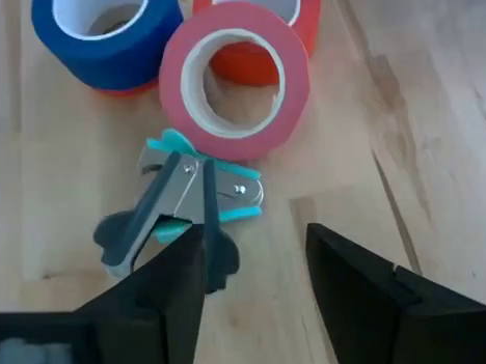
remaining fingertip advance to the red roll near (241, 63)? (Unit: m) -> 0.073 m
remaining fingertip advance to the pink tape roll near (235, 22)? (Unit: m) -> 0.047 m
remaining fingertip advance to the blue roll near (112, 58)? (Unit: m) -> 0.051 m
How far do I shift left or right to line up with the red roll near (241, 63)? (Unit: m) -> Left by 0.006 m
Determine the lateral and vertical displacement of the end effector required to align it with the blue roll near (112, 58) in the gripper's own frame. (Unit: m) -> Left by 0.059 m, then up by 0.056 m
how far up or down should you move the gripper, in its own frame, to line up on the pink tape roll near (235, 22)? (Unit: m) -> Up by 0.069 m
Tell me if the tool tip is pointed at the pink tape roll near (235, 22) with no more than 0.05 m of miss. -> No
